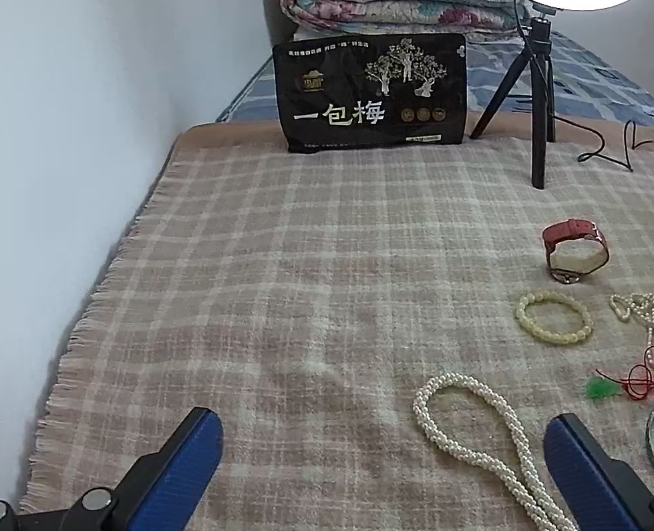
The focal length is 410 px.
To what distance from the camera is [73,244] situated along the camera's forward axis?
13.90 inches

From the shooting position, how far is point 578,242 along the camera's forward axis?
31.7cm

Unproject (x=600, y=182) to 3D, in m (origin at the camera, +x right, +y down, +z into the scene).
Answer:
(0.325, -0.108, 0.411)

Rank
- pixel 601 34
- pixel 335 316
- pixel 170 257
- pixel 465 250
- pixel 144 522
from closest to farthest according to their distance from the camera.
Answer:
pixel 144 522, pixel 335 316, pixel 465 250, pixel 170 257, pixel 601 34

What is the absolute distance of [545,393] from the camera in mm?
238

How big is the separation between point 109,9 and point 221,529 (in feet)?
1.701

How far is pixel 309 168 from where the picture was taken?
477mm

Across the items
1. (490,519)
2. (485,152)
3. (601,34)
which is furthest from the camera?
(601,34)

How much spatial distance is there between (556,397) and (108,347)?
1.138ft

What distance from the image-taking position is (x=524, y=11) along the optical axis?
0.899 meters

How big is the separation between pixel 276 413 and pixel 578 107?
730mm

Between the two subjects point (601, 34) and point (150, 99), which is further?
point (601, 34)

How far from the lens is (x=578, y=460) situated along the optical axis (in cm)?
7.7

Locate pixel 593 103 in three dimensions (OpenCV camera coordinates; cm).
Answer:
(51.0, -33.6, 64.3)

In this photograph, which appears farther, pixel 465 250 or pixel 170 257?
pixel 170 257

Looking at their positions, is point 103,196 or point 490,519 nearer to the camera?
point 490,519

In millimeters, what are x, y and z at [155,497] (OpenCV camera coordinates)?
(-38, 47, 71)

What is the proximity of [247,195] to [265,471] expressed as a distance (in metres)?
0.304

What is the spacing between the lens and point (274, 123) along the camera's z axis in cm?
57.9

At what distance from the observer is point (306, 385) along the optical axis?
267 mm

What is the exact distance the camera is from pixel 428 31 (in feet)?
3.290

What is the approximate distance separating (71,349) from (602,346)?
43.6cm

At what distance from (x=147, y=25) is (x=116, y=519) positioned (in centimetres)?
57.4
